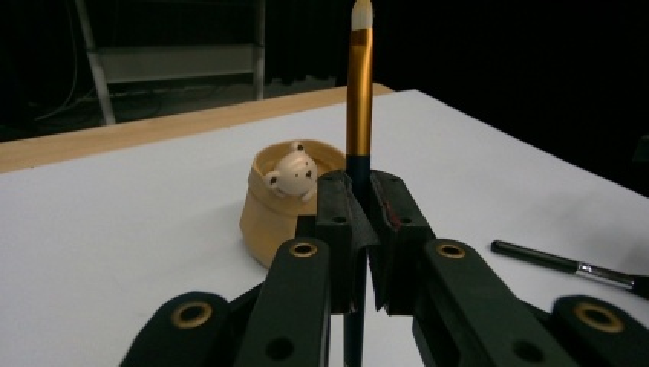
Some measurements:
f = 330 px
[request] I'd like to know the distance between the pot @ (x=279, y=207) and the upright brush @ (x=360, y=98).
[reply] 12.9 cm
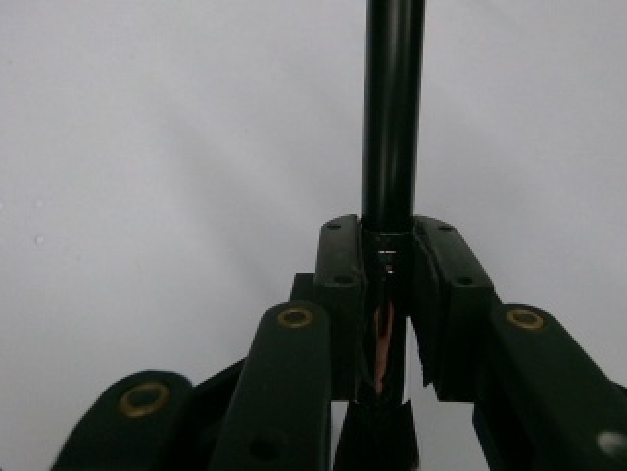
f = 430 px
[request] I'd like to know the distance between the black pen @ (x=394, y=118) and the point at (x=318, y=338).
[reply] 3.9 cm
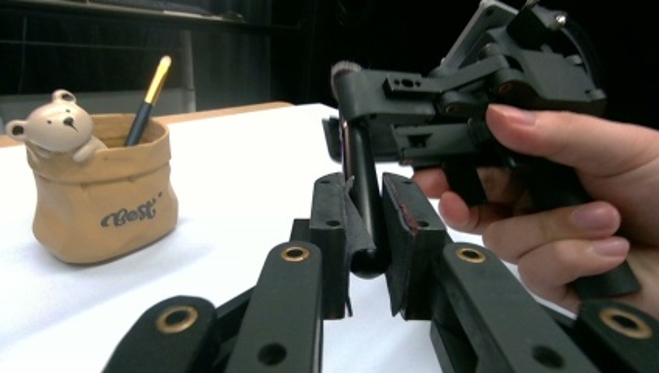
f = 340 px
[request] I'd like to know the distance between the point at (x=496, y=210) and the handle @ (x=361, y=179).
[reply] 10.4 cm
